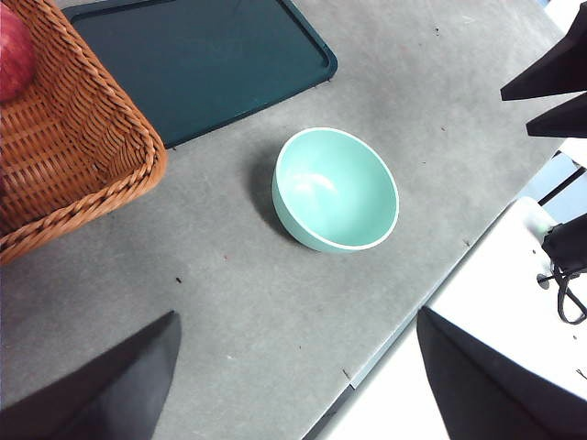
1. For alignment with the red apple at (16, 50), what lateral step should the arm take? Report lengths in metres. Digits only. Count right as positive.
-0.194
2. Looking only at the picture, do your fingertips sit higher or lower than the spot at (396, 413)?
Higher.
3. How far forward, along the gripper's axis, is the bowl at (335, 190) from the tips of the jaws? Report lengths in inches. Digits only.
11.9
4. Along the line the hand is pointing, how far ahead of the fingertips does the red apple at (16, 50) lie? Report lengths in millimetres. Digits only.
200
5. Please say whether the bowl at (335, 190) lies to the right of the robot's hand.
Yep.
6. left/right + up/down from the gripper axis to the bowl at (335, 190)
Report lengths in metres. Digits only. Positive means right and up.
0.034, -0.048
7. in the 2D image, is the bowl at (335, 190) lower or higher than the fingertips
Higher.
